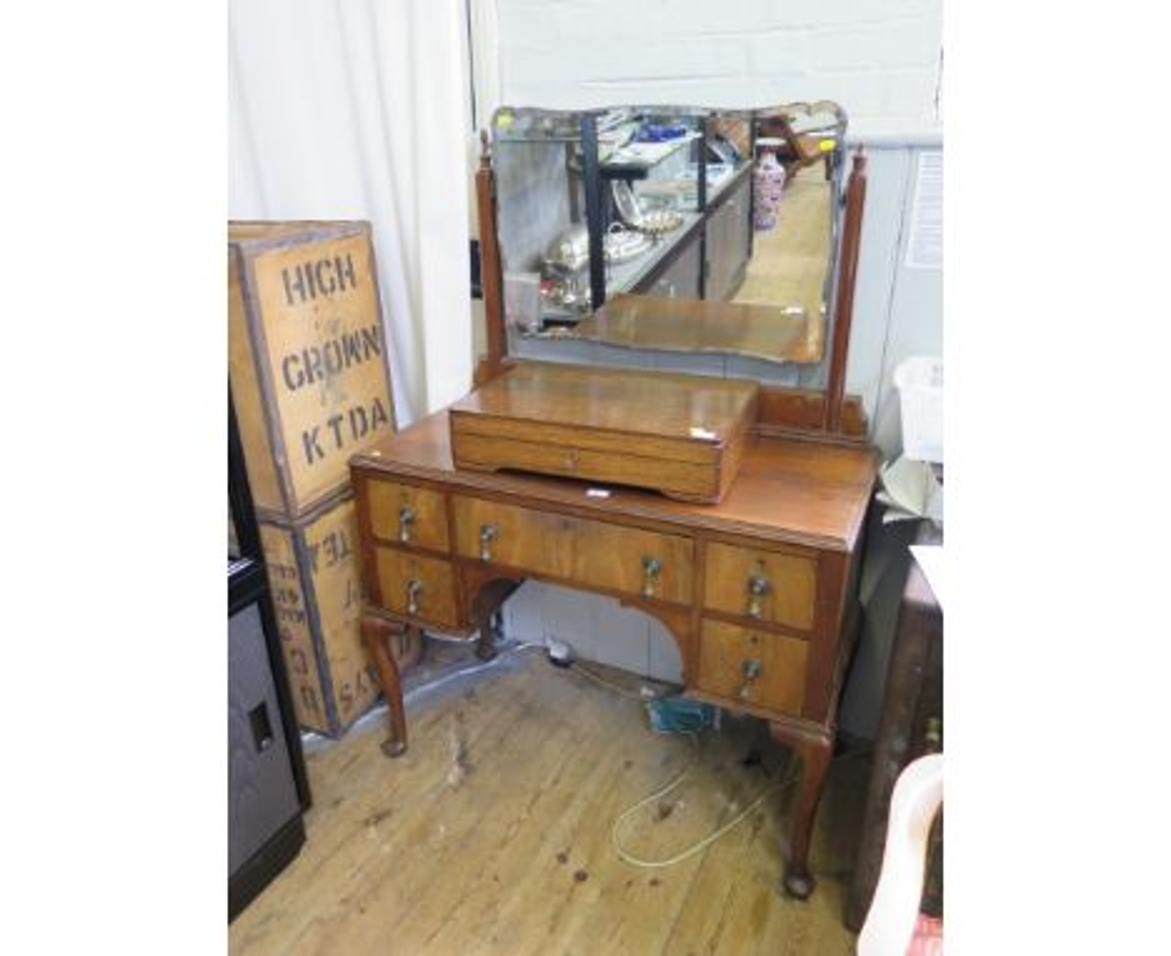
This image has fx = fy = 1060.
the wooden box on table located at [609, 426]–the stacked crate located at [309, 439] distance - 78 centimeters.
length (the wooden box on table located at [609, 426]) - 57 centimeters.
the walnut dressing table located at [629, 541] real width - 99 centimeters.
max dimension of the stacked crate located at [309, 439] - 115 centimeters.
